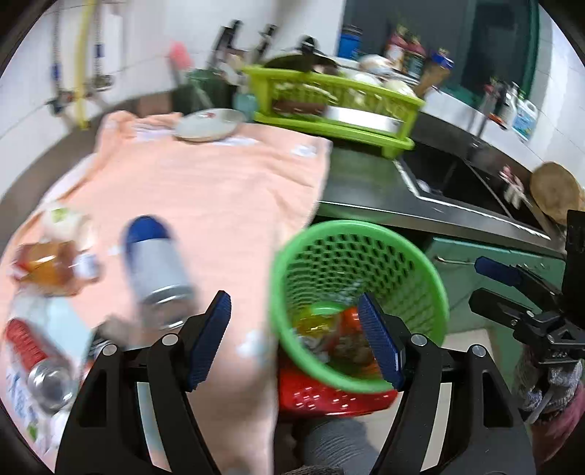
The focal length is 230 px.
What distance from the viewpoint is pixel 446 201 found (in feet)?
1.40

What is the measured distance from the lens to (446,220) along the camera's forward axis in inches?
15.00

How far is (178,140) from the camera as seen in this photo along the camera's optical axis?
0.46m

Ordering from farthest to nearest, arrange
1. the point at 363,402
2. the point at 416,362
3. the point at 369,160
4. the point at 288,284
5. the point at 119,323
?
the point at 369,160 → the point at 363,402 → the point at 288,284 → the point at 119,323 → the point at 416,362

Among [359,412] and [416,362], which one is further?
[359,412]

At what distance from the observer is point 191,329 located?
8.1cm

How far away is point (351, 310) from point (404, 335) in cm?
41.3

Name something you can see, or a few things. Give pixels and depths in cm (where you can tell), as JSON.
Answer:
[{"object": "sink", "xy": [456, 182], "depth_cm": 74.0}, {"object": "towel", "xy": [219, 205], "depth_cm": 31.6}, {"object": "basket", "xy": [360, 292]}, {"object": "tray", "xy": [329, 399], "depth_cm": 38.4}, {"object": "wrapper", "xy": [48, 266]}, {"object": "dish rack", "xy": [339, 105], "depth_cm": 43.4}]

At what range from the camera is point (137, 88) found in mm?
441

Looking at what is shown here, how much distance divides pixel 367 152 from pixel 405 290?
1.173 ft

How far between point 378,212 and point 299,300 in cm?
23.5

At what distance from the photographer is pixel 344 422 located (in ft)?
0.82

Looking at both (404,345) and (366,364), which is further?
(366,364)

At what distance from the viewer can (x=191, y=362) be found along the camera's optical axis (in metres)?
0.06

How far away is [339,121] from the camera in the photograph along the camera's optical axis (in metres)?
0.45

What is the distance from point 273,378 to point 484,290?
0.21 metres

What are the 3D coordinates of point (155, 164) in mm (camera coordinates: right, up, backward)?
(-286, 149, -384)

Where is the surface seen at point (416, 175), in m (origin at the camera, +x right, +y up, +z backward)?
(0.501, 0.251, -0.807)
